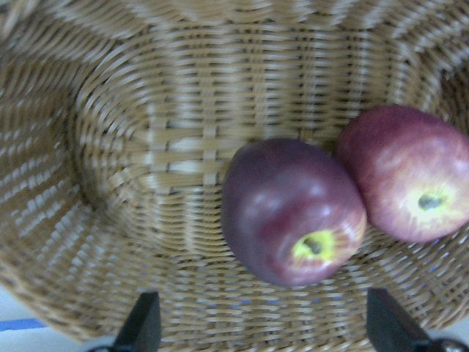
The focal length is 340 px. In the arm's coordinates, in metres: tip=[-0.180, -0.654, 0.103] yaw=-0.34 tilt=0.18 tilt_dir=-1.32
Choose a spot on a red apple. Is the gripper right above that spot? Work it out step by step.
Red apple: at (294, 215)
Spot straight below the gripper: (254, 276)
Error right in the picture: about 0.018 m
Error up in the picture: about 0.037 m
Picture right, in the arm's axes = (cos(yaw), sin(yaw)) = (cos(-0.34), sin(-0.34)) = (0.943, -0.333)
Picture up, in the arm's axes = (-sin(yaw), cos(yaw)) = (0.333, 0.943)
Move = error right * picture right + error up * picture up = 0.018 * (0.943, -0.333) + 0.037 * (0.333, 0.943) = (0.029, 0.029) m
New position = tip + move = (-0.180, -0.654) + (0.029, 0.029) = (-0.151, -0.625) m
Length of the move = sqrt(0.029^2 + 0.029^2) = 0.041 m
Lined up (within 0.02 m)? 0.041 >= 0.02, so no
